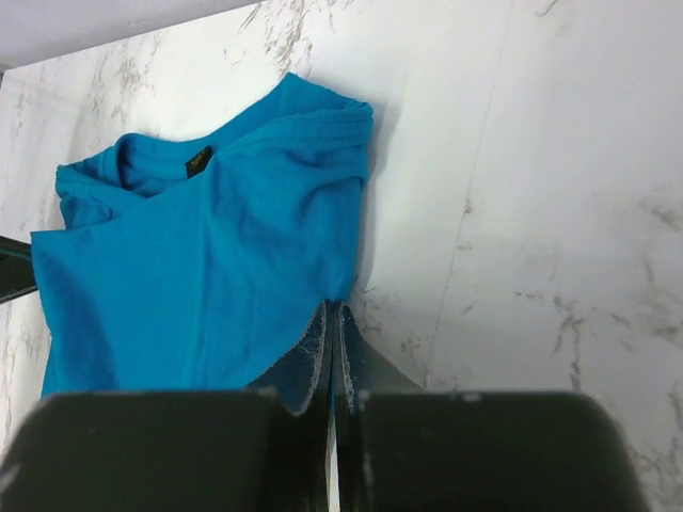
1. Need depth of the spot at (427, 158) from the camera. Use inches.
5.6 inches
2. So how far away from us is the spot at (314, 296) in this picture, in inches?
6.2 inches
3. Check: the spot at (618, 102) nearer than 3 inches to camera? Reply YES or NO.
NO
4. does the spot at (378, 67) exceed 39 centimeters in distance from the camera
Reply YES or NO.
NO
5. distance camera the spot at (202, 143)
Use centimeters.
21.4 centimeters
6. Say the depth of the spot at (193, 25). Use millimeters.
244 millimeters
